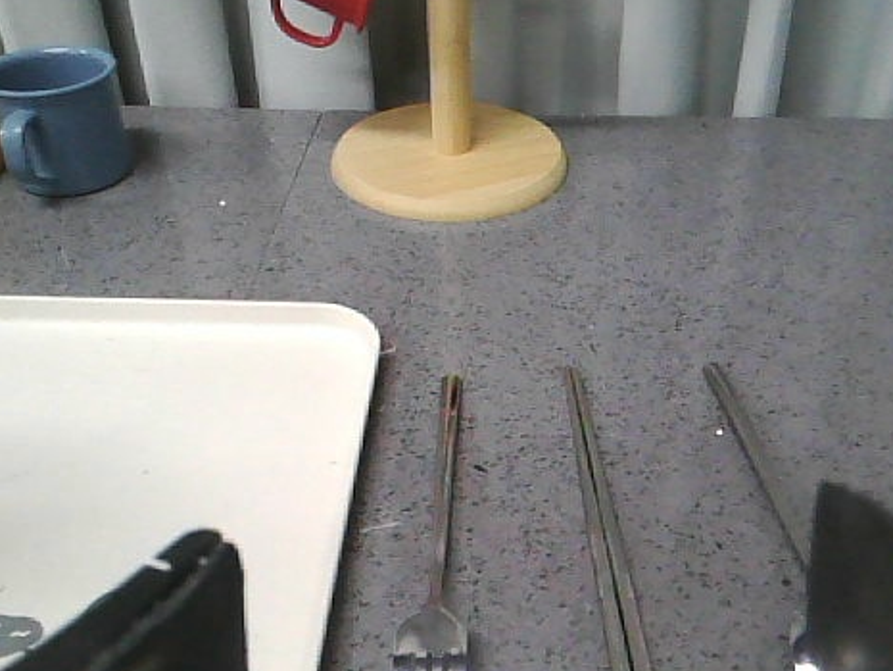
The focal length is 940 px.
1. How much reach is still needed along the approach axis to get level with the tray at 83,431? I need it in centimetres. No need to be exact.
Approximately 26 cm.
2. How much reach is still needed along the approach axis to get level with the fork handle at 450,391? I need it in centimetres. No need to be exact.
Approximately 29 cm.
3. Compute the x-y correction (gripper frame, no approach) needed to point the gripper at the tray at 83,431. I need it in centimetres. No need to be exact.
Left: 19 cm, then down: 11 cm.
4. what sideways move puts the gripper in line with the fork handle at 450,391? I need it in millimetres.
Left: 34 mm.
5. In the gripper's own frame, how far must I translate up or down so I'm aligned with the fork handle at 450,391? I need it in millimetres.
Down: 103 mm.
